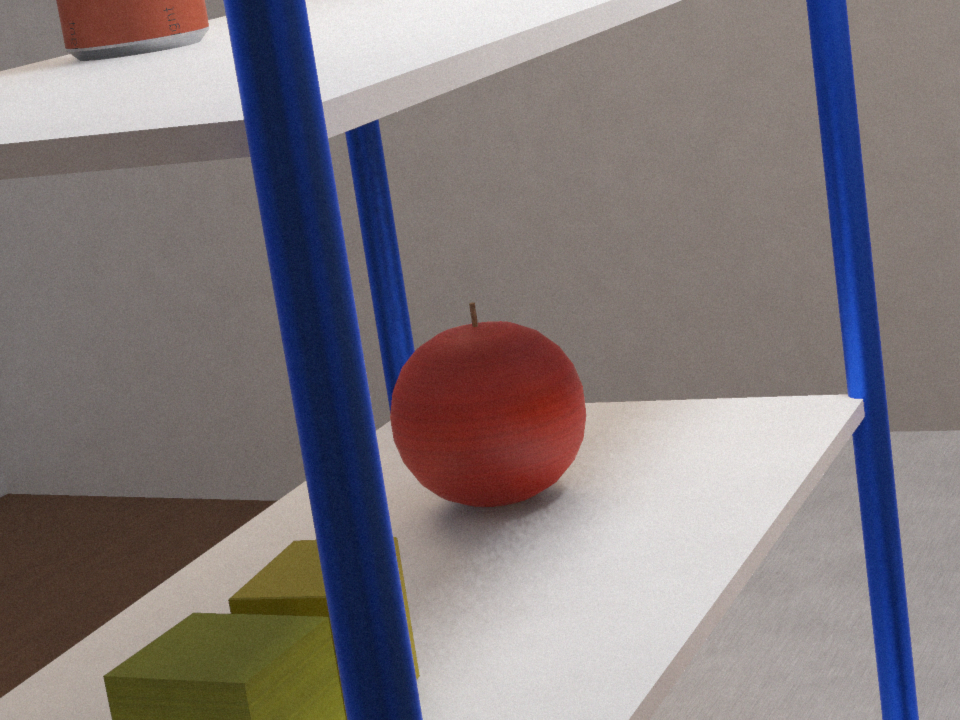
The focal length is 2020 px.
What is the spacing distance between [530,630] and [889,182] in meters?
3.167

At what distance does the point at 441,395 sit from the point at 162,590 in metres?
0.139

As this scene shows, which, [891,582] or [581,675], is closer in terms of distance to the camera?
[581,675]

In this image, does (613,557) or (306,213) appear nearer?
(306,213)

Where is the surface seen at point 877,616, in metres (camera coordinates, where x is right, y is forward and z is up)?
(0.192, 0.976, -0.124)

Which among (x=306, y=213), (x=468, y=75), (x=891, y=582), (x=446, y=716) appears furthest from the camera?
(x=891, y=582)

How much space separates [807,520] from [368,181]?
0.584 metres

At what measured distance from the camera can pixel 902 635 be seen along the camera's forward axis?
97.5cm

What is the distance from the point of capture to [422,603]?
76.6 centimetres

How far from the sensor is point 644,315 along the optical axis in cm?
408.9

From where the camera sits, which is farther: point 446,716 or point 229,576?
point 229,576

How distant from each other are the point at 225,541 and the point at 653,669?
265 mm

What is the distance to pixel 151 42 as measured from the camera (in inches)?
28.44

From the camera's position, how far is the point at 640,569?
768mm

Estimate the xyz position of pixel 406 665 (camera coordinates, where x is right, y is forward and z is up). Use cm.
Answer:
(-1.7, 47.4, -7.2)

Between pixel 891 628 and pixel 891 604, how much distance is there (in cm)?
1.2

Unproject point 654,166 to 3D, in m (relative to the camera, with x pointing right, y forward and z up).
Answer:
(0.344, 3.988, 0.381)

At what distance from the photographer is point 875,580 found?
3.184ft

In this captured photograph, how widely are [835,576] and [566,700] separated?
73.2cm

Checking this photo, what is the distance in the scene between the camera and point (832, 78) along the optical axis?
2.992 ft

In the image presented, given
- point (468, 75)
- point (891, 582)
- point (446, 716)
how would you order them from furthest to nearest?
point (891, 582)
point (446, 716)
point (468, 75)

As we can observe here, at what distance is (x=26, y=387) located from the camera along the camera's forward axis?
4.939m

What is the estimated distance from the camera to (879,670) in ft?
3.231
